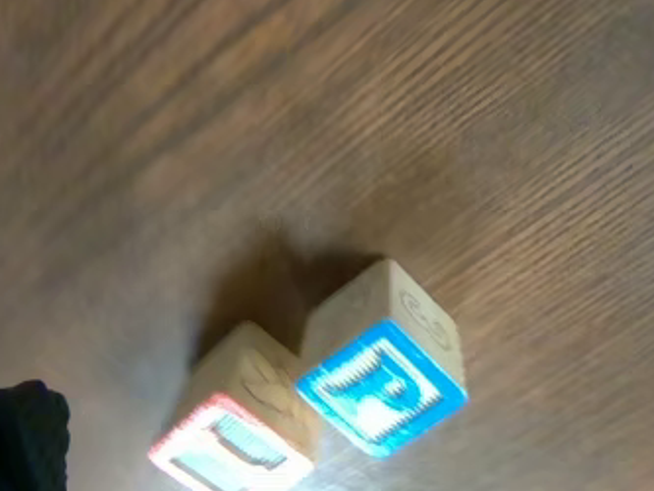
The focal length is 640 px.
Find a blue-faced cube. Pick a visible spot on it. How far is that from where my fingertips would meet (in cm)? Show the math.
Where the fingertips would meet: at (376, 413), depth: about 9.5 cm
Blue-faced cube: at (383, 385), depth: about 14.7 cm
Forward = object depth - fingertip depth = 14.7 - 9.5 = 5.2 cm
Right of the fingertips: about 0.1 cm
Down from the fingertips: about 1.2 cm
Straight-line distance = sqrt(forward^2 + right^2 + down^2) = sqrt(5.2^2 + 0.1^2 + 1.2^2) = 5.3 cm
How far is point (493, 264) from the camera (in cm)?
16.8
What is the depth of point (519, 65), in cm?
14.9
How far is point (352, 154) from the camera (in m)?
0.158
